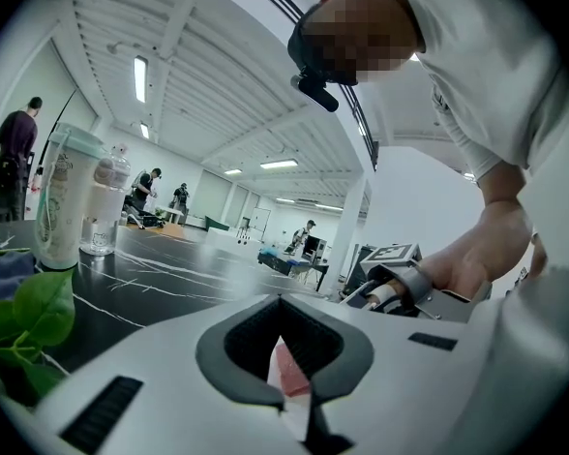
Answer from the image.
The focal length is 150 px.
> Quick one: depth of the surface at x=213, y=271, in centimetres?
It's about 32.6 cm away.
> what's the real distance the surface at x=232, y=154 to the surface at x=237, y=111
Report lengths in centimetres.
Estimated: 213.0 cm.
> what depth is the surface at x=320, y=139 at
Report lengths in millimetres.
About 2437 mm.
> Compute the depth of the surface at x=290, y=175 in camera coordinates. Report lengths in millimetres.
Close to 4459 mm.
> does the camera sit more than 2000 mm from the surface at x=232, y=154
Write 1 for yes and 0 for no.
1
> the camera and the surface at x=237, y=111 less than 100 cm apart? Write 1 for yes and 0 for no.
0
